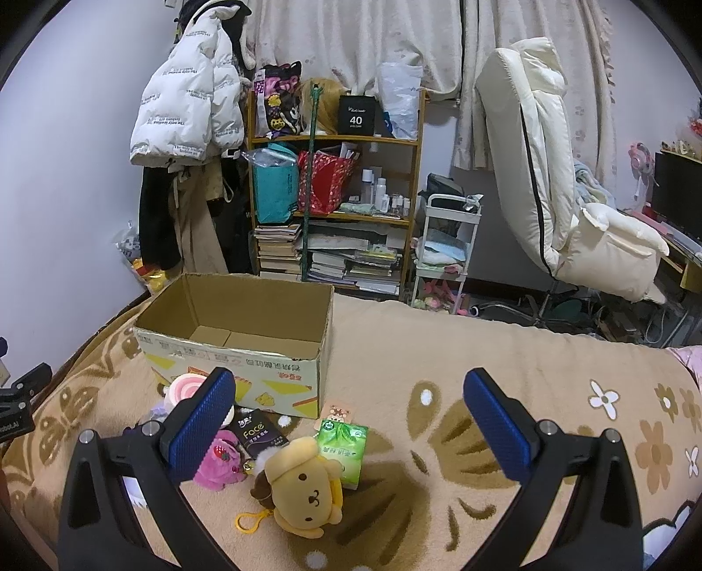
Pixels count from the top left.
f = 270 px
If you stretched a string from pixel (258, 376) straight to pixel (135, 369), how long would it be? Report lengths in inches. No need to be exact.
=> 10 in.
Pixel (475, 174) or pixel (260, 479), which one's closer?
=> Pixel (260, 479).
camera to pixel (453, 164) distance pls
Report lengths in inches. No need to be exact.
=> 41 in.
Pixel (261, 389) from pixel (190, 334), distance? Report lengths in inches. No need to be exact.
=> 8 in.
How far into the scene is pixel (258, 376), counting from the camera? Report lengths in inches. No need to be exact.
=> 11 in.
